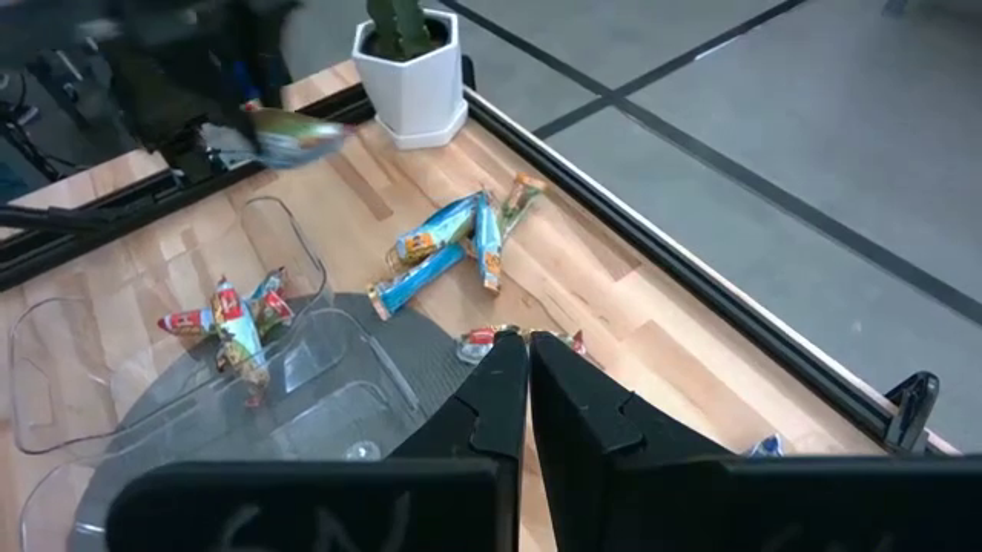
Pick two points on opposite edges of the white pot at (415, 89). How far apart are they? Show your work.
Real span ≈ 12.4 cm
Edge pixels: (364, 85), (460, 74)
Apparent span = √((460 - 364)² + (85 - 74)²) = 97 px
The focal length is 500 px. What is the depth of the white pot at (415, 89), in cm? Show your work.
Distance = focal length · real span / apparent span = 500 · 12.4 / 97 = 63.9 cm
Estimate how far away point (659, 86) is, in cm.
217.0
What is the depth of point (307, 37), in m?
2.71
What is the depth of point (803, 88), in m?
2.08
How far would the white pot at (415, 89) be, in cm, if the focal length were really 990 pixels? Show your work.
Distance = focal length · real span / apparent span = 990 · 12.4 / 97 = 126.6 cm
